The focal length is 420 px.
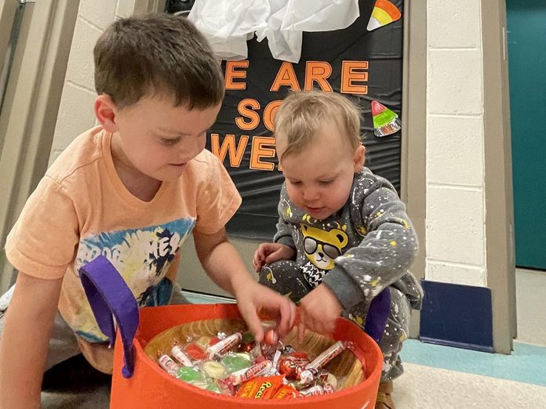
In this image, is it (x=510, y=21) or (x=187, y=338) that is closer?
(x=187, y=338)

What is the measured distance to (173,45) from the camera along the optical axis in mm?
505

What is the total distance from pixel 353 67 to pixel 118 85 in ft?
3.05

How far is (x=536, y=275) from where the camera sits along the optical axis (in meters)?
2.32

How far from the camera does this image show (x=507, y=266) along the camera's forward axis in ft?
3.47

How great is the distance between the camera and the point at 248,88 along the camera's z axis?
1.38 meters

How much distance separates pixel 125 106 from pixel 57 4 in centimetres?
78

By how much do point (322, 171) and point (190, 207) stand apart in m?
0.22

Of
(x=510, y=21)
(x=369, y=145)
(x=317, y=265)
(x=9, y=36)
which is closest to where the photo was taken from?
(x=317, y=265)

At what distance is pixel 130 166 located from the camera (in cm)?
60

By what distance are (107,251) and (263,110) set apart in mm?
874

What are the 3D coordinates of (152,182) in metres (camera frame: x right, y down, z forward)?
(-0.18, -0.03, 0.63)

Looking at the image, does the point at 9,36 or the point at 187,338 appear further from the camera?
the point at 9,36

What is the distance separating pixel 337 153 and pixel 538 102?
2379 millimetres

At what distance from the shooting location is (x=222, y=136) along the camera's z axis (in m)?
1.40

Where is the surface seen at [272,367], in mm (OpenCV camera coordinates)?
(0, 206, 527)

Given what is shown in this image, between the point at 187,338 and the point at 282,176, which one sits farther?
the point at 282,176

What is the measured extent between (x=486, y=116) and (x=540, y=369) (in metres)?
0.63

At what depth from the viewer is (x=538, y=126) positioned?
2.46 metres

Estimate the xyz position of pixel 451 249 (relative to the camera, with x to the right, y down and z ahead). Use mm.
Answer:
(471, 119, 1100)

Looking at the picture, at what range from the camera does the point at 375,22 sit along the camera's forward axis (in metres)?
1.26

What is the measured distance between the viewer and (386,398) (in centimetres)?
68

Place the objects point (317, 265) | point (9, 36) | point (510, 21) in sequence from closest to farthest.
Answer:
point (317, 265), point (9, 36), point (510, 21)
